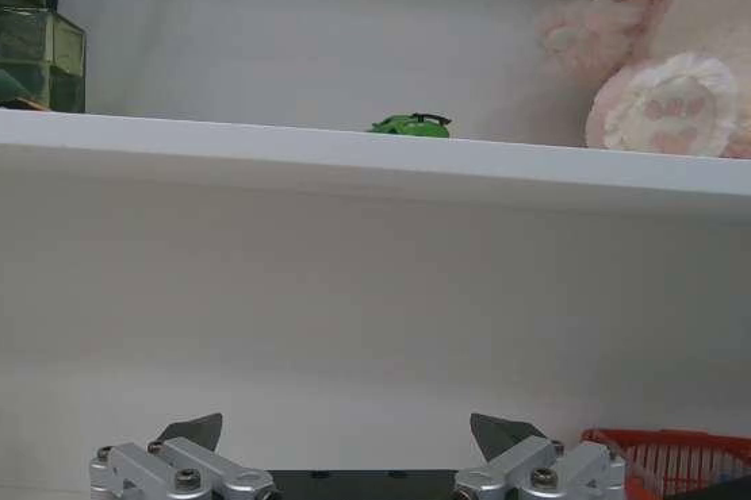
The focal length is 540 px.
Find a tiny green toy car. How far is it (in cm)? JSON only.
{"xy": [418, 125], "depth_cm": 32.5}
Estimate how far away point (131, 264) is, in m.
0.527
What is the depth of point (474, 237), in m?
0.513
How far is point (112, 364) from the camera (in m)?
0.543
